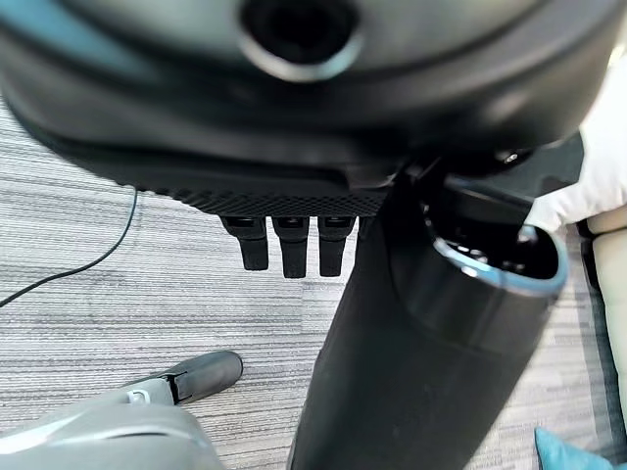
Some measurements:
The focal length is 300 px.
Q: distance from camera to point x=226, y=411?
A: The camera is 56.6 cm from point x=226, y=411.
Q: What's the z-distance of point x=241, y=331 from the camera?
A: It's roughly 59.3 cm from the lens.
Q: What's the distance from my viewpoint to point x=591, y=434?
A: About 81.4 cm from the camera.
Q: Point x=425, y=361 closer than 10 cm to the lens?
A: yes
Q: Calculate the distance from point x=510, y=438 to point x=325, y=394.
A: 93.5 cm or so.
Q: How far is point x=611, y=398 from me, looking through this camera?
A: 86.7 cm from the camera.
